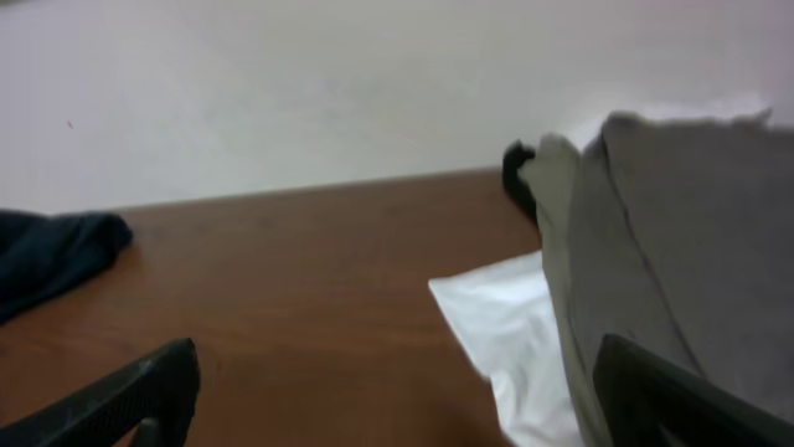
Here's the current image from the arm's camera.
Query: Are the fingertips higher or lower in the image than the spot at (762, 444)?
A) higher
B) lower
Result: A) higher
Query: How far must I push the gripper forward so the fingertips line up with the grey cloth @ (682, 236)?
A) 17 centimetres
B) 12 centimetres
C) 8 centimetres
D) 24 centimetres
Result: D) 24 centimetres
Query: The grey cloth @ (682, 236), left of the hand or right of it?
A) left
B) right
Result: B) right
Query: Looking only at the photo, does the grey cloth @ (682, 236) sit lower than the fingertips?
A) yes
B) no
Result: B) no
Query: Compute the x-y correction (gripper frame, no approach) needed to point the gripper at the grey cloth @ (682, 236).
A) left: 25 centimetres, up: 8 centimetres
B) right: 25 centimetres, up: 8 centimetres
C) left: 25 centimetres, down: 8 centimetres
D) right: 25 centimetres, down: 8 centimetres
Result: D) right: 25 centimetres, down: 8 centimetres
